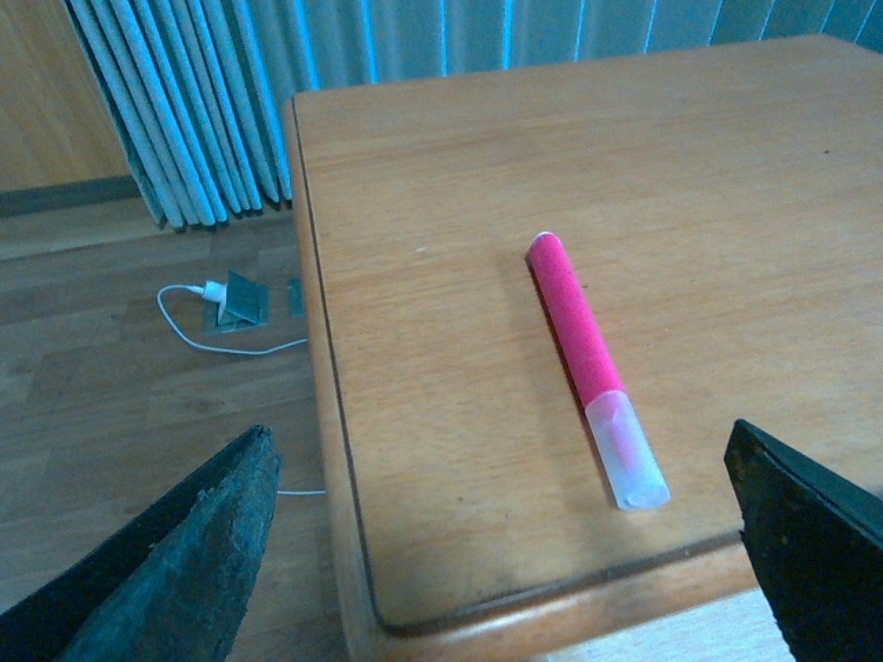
Seen from the camera, the pink marker @ (593, 366) lies at a depth of 0.20 m.
